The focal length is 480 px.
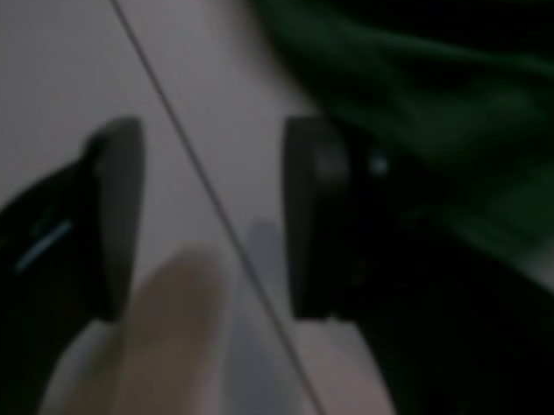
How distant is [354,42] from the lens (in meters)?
0.152

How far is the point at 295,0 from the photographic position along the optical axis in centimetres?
14.8

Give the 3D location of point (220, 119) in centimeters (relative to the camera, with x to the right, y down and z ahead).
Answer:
(-1.7, -2.7, 14.1)

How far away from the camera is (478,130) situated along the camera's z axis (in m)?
0.159

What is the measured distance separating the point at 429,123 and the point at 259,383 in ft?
0.316

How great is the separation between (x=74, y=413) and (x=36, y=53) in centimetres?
10.4

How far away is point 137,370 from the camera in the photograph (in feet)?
0.448

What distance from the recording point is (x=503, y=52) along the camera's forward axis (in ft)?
0.534

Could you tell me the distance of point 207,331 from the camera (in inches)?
5.54

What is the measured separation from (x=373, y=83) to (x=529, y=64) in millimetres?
54

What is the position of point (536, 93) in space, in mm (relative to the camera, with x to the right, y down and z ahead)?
(84, -38, 164)

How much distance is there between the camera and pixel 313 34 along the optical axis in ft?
0.489

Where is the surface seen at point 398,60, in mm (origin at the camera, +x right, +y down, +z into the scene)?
(38, -47, 155)

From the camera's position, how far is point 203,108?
0.460 ft

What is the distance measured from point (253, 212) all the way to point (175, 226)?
24 millimetres

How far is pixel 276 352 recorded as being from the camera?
0.476 feet

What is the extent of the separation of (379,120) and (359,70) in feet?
0.056

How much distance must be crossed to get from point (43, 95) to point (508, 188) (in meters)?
0.147
